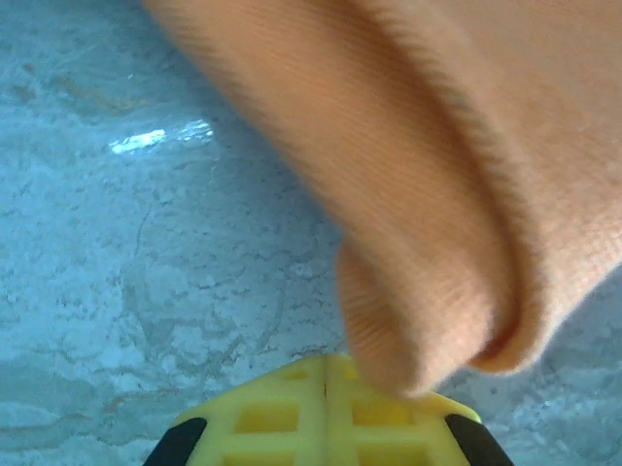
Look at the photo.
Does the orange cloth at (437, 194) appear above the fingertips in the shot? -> yes
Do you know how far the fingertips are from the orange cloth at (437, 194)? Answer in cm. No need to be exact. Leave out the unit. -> 5
